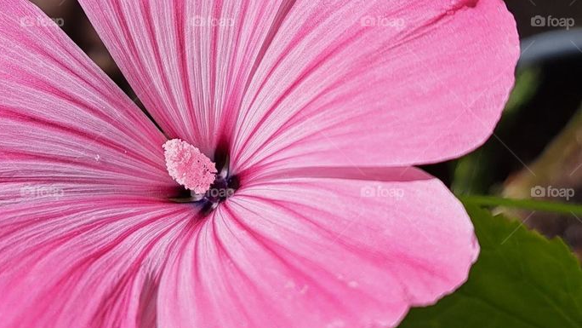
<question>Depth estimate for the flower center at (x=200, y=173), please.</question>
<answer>18.3 centimeters</answer>
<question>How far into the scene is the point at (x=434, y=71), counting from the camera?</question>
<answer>16.7 centimeters</answer>
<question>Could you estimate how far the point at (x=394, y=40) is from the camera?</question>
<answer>17.0 centimeters</answer>
